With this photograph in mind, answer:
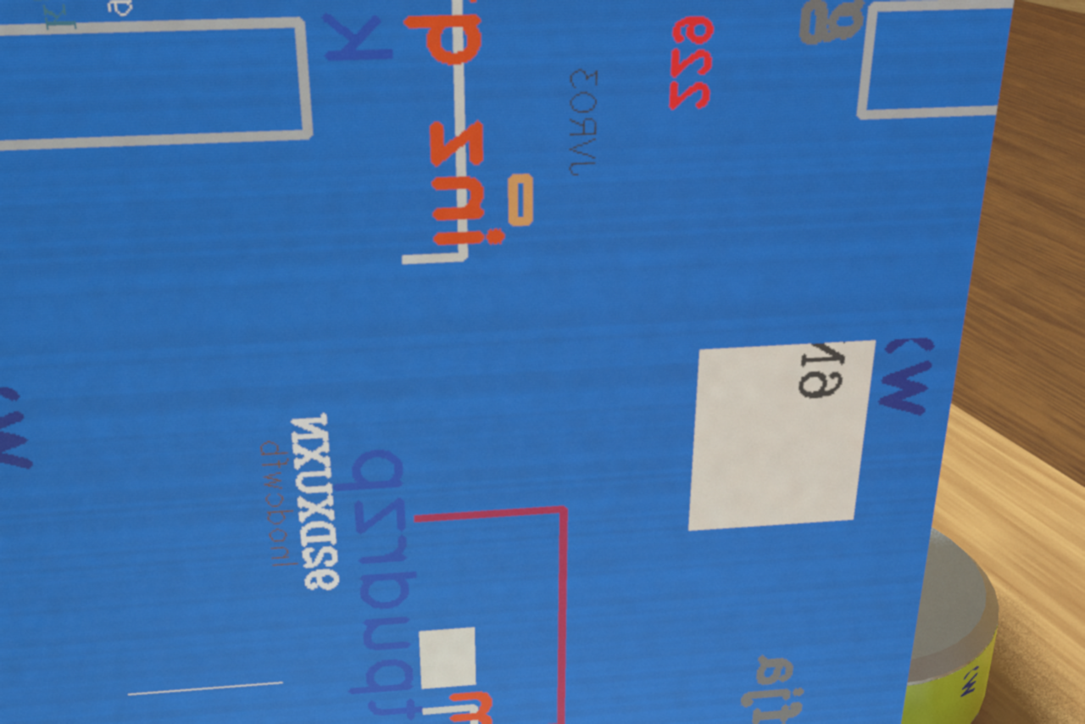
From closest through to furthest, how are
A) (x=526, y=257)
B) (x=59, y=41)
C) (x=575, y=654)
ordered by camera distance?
1. (x=59, y=41)
2. (x=526, y=257)
3. (x=575, y=654)

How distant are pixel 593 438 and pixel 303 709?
0.263ft

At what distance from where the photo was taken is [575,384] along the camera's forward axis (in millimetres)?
252

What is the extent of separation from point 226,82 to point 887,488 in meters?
0.142

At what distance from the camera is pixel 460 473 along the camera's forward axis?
257 mm

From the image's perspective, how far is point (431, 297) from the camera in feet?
0.790

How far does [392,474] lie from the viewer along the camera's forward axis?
256mm

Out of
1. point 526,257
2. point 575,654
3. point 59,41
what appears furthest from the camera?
point 575,654

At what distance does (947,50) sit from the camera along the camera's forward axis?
9.12 inches

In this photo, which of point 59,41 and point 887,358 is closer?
point 59,41

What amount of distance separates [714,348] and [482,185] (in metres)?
0.052

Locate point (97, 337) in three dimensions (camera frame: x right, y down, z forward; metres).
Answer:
(-0.074, -0.004, 0.237)

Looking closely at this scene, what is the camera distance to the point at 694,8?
223 millimetres

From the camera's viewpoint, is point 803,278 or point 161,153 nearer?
point 161,153

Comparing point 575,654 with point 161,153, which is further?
point 575,654

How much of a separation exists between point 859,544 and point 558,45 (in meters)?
0.116

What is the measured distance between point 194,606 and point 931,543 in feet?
0.771

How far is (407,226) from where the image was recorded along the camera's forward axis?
234mm

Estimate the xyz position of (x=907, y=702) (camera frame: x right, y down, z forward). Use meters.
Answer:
(0.095, 0.089, 0.371)

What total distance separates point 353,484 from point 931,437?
0.353 feet

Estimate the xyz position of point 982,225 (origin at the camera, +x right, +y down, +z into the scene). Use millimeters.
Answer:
(772, -240, 2503)

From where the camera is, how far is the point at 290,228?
0.232m

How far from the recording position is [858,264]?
24.8 centimetres
